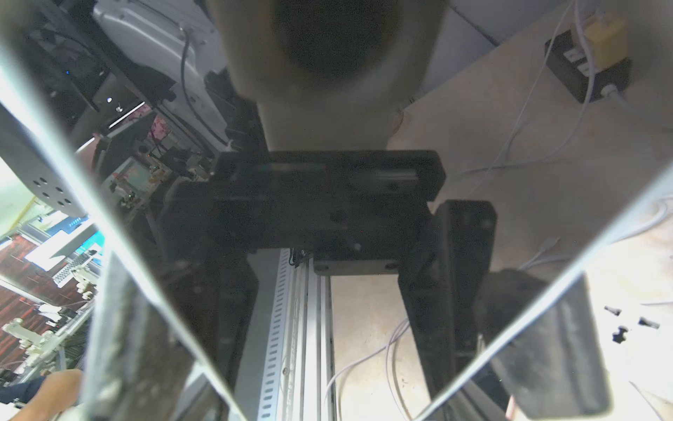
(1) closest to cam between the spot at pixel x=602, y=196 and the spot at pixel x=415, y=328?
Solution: the spot at pixel x=415, y=328
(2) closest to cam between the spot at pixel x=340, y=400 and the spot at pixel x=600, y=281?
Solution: the spot at pixel x=600, y=281
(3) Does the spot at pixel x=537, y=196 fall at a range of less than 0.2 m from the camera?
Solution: no
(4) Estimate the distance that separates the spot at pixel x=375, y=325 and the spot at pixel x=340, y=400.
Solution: 0.103 m
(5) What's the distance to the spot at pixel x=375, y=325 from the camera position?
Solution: 0.359 m
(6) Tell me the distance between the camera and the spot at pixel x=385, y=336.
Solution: 0.338 m
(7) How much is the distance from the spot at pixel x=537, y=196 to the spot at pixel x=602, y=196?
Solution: 0.063 m
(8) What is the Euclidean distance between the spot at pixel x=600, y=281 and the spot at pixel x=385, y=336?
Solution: 0.242 m
